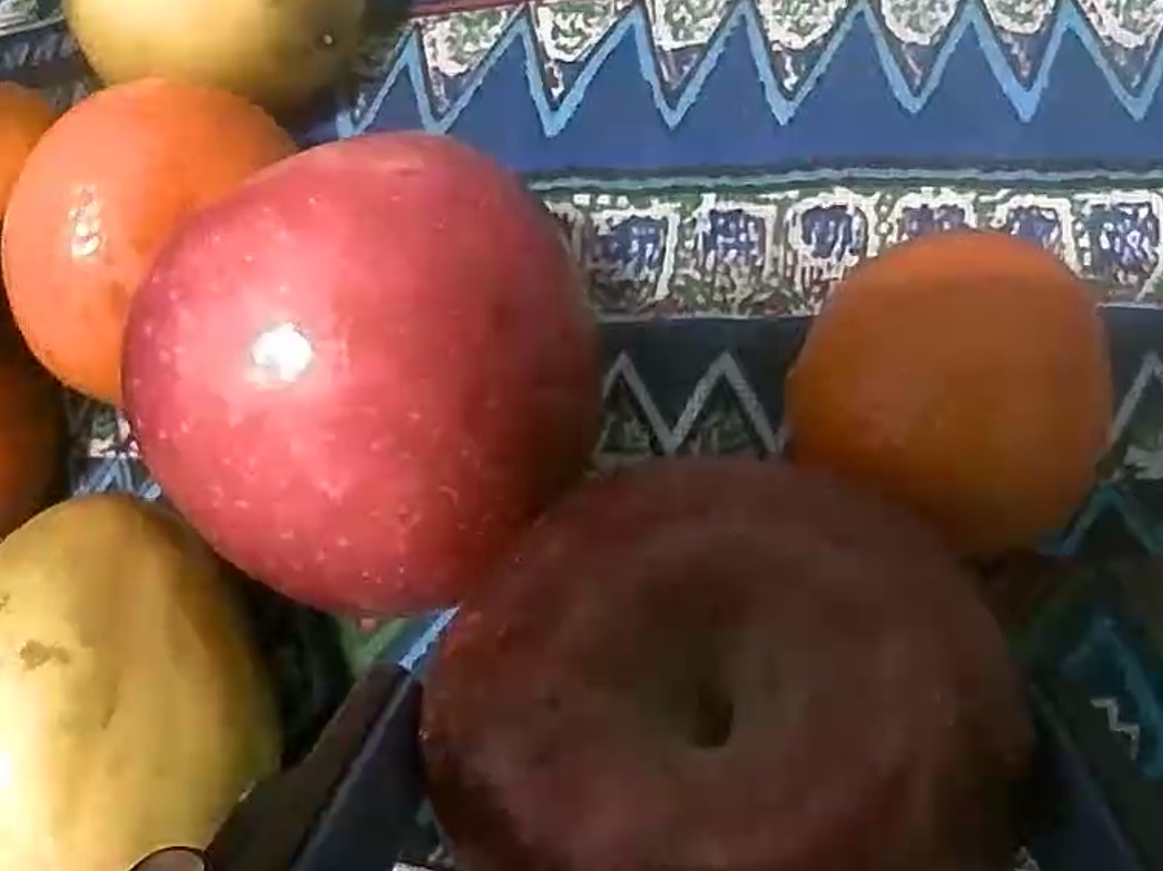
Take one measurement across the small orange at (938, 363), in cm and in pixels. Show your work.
Physical span ≈ 4.2 cm
Edge pixels: (827, 301), (1100, 455)
Span in the image = √((1100 - 827)² + (455 - 301)²) = 313 px
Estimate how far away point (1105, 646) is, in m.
0.139
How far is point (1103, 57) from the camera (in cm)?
16.7
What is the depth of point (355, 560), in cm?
11.2
